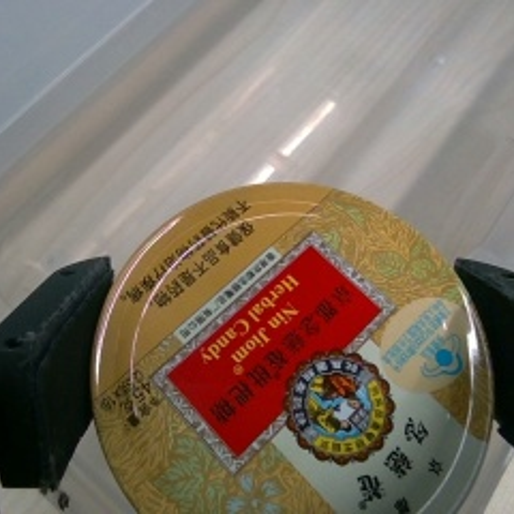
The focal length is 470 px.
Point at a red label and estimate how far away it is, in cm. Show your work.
Position in the image: (311, 311)
Endpoints: (202, 417), (343, 276)
Span in the image = √((343 - 202)² + (417 - 276)²) = 199 px
Actual span ≈ 3.3 cm
Depth = focal length · actual span / span in the image = 470 · 3.3 / 199 = 7.8 cm
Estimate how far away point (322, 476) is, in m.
0.071
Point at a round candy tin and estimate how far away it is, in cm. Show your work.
Position in the image: (292, 384)
Endpoints: (97, 348), (485, 348)
Span in the image = 485 - 97 = 388 px
Actual span ≈ 6.5 cm
Depth = focal length · actual span / span in the image = 470 · 6.5 / 388 = 7.9 cm
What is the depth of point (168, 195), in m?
0.222
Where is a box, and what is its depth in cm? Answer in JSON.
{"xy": [13, 127], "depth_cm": 23.7}
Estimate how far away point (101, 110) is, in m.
0.240
